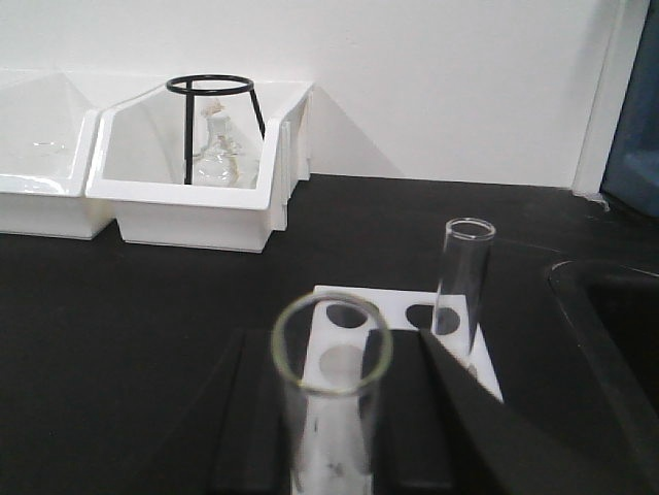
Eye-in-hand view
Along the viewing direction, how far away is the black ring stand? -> About 50 cm.
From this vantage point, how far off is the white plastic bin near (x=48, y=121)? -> About 59 cm.
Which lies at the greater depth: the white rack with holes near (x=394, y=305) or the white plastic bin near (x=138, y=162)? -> The white plastic bin.
